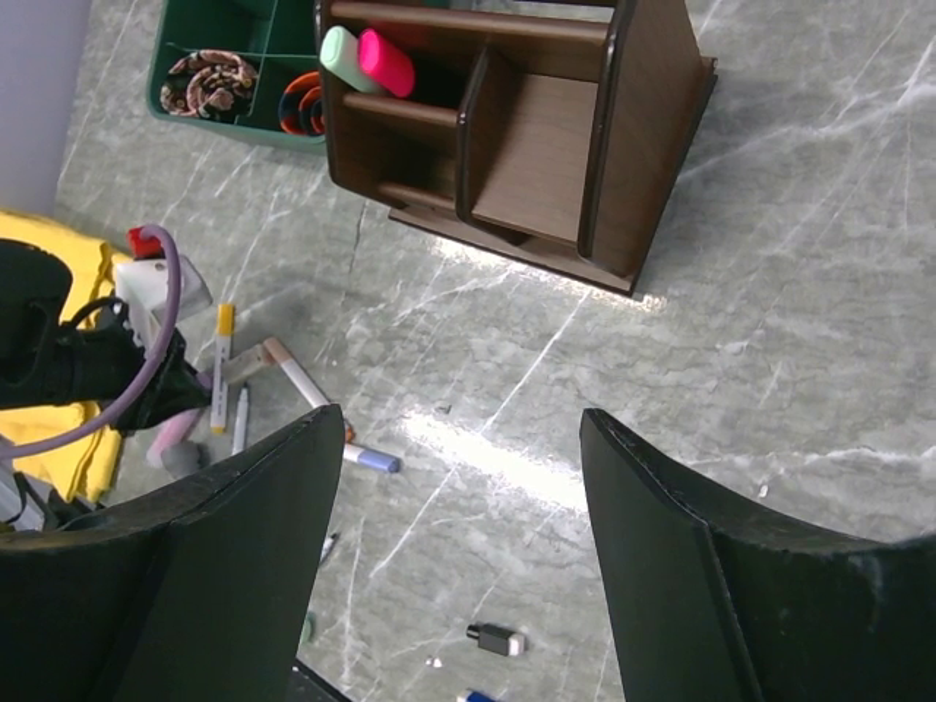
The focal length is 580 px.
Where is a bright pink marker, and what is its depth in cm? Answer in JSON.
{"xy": [385, 65], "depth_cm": 32.1}
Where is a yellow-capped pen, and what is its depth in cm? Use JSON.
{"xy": [225, 310], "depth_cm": 54.1}
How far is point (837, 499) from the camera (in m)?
0.308
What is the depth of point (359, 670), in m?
0.459
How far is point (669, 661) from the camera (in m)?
0.079
